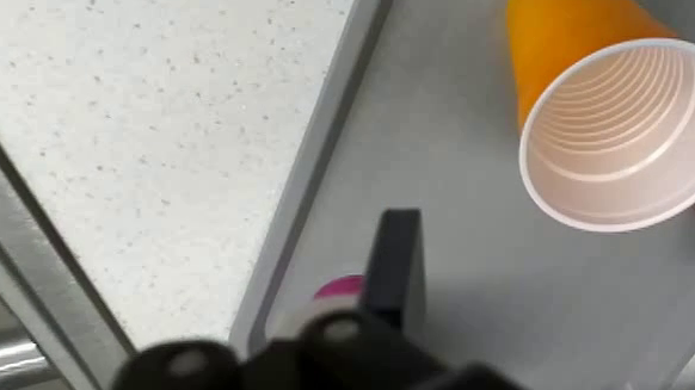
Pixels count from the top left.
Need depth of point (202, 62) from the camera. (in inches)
17.3 inches.
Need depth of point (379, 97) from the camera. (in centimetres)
I'd say 45.3 centimetres.
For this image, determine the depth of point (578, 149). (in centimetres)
I'd say 38.7 centimetres.
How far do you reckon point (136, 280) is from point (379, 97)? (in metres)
0.182 metres or so.
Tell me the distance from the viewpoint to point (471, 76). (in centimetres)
Roughly 44.8 centimetres.
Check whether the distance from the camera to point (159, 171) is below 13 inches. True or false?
false
